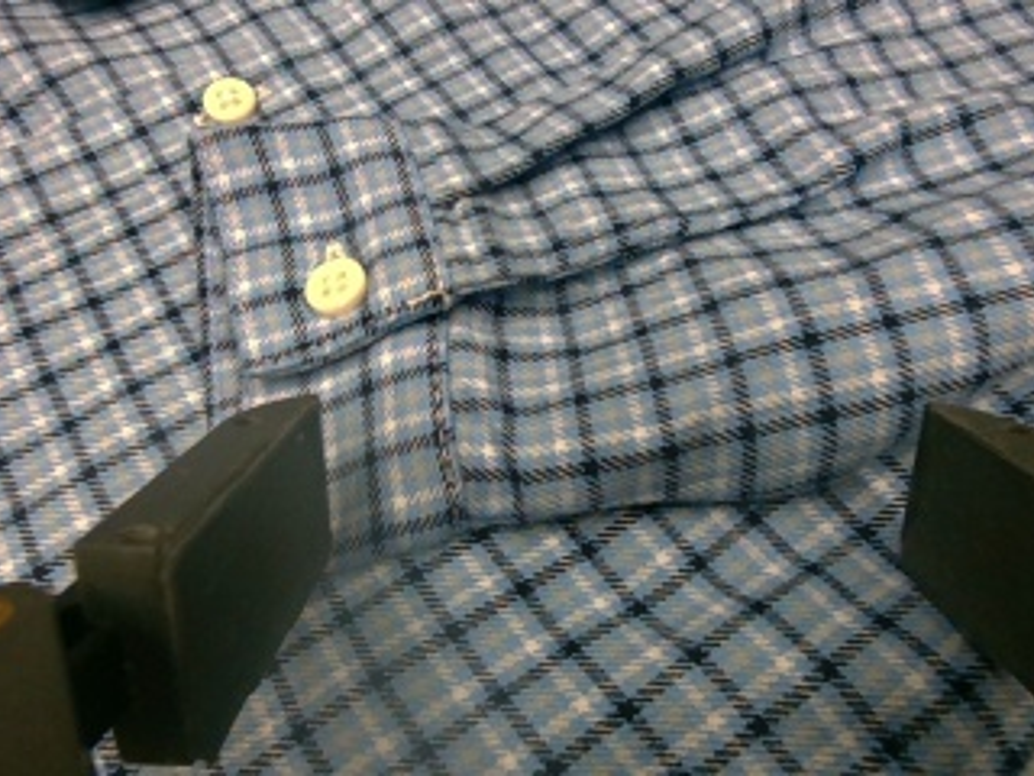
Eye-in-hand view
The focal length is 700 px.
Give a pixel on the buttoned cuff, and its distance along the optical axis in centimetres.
(337, 273), 11.2 cm

